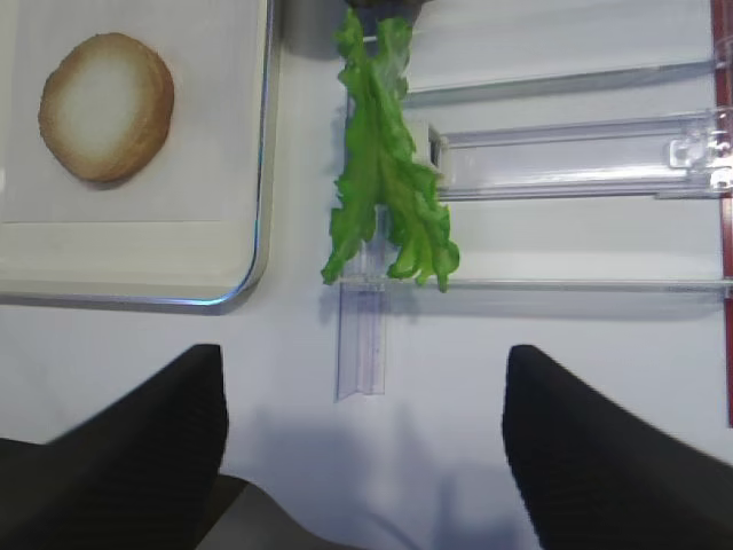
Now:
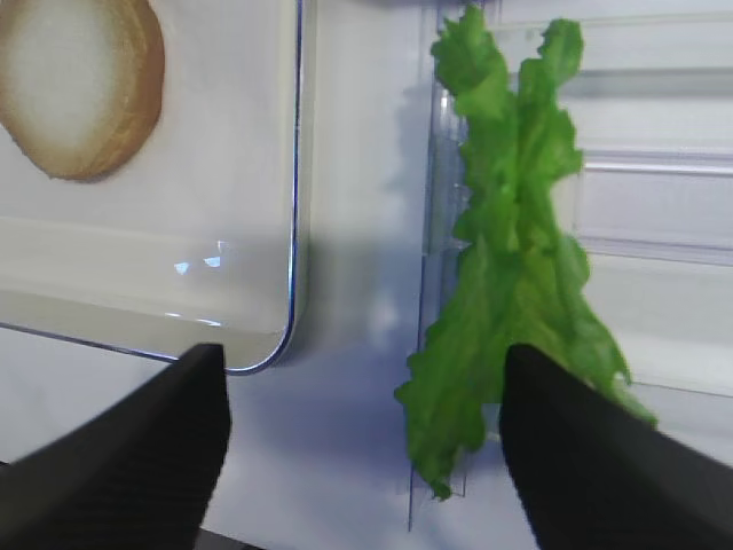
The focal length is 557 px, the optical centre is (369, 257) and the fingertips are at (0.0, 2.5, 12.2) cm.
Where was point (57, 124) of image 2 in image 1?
[92, 140]
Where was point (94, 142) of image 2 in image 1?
[118, 151]
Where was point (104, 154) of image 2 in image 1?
[124, 159]
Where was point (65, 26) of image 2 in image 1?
[106, 76]
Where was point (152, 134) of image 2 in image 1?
[160, 150]
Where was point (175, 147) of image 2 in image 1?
[177, 157]
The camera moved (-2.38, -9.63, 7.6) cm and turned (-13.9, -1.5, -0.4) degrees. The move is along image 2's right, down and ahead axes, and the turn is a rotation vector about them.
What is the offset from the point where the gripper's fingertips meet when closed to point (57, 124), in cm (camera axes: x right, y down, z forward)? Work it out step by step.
Same point in image 1: (92, 140)
Lens distortion: small
Without the rotation = (92, 140) rotated by (13.9, 1.5, 0.4) degrees = (88, -11)
Disparity in y = -11 - 124 = -135 px
Pixels from centre = -11 - 257 = -268 px
Depth = (focal length × move down - pixels from centre × move ahead) / disparity = (557 × (-9.63) - (-268) × 7.6) / (-135) = (-5363.91 - (-2036.8)) / (-135) = -3327.11 / (-135) = 24.6 cm
Right of the camera ≈ -13.6 cm
Down from the camera ≈ -5.8 cm
Offset = (right, down, depth) - fingertips = (-13.6, -5.8, 24.6) - (0.0, 2.5, 12.2) = (-13.6, -8.3, 12.4) cm
Between the fingers? no
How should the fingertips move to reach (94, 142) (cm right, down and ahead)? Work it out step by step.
Same point in image 1: (118, 151)
Lens distortion: small
Without the rotation = (118, 151) rotated by (13.9, 1.5, 0.4) degrees = (117, 1)
Disparity in y = 1 - 142 = -141 px
Pixels from centre = 1 - 257 = -256 px
Depth = (focal length × move down - pixels from centre × move ahead) / disparity = (557 × (-9.63) - (-256) × 7.6) / (-141) = (-5363.91 - (-1945.6)) / (-141) = -3418.31 / (-141) = 24.2 cm
Right of the camera ≈ -11.8 cm
Down from the camera ≈ -4.9 cm
Offset = (right, down, depth) - fingertips = (-11.8, -4.9, 24.2) - (0.0, 2.5, 12.2) = (-11.8, -7.4, 12.0) cm
Between the fingers? no
